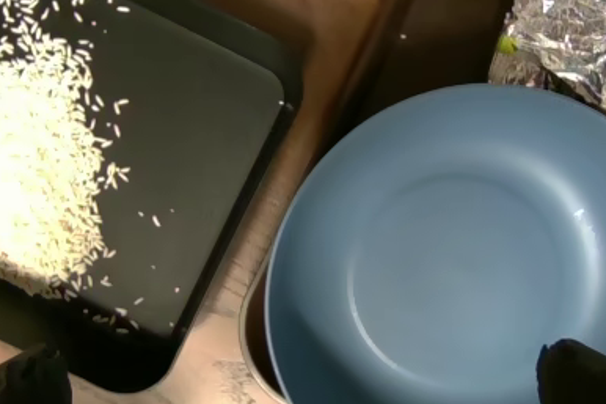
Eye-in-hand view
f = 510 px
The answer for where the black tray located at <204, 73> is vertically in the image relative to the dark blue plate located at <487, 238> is up.
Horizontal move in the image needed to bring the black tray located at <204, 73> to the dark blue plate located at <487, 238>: right.
